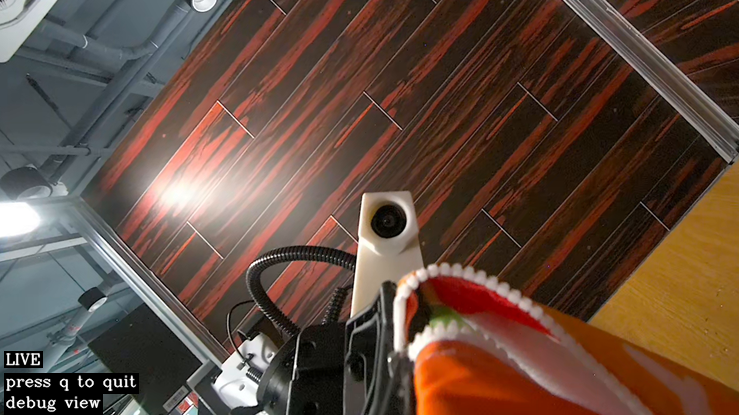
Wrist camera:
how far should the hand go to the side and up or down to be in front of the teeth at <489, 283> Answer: 2.3 cm to the right and 0.8 cm up, roughly.
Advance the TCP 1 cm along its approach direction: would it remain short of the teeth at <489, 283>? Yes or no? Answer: Yes
